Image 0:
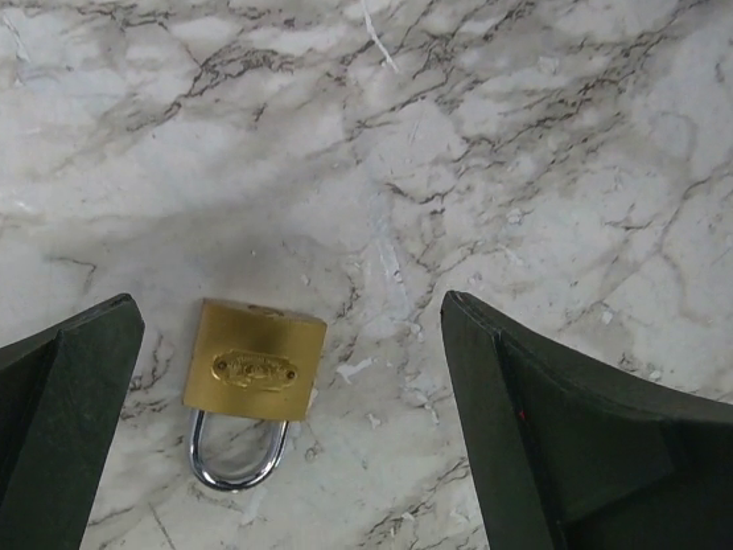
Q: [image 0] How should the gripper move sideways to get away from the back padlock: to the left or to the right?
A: right
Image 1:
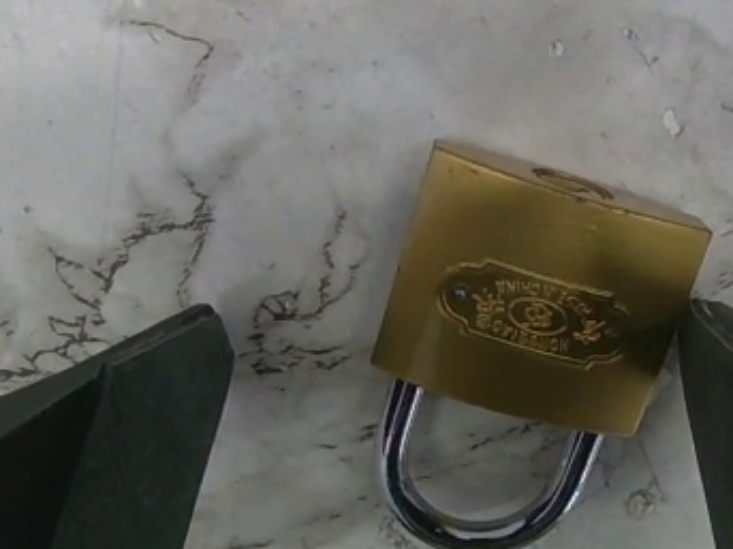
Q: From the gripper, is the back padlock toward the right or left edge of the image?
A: right
